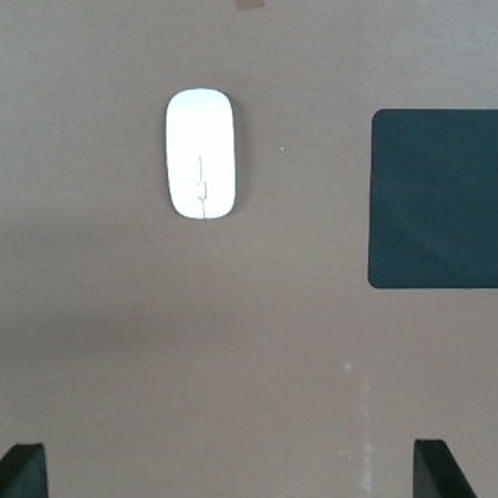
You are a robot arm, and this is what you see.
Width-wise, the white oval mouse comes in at 5.9 centimetres.
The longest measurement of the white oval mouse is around 11.3 centimetres.
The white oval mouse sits 53.7 centimetres from the camera.
